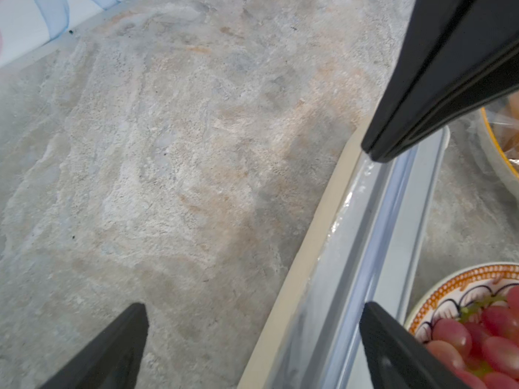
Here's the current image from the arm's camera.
how far is the bread plate @ (517, 190) in front of gripper along the direction its pointing
Use inches. No need to be exact.
=> about 4 inches
The gripper must shift which way to line up with the bread plate @ (517, 190), left or right?
=> right
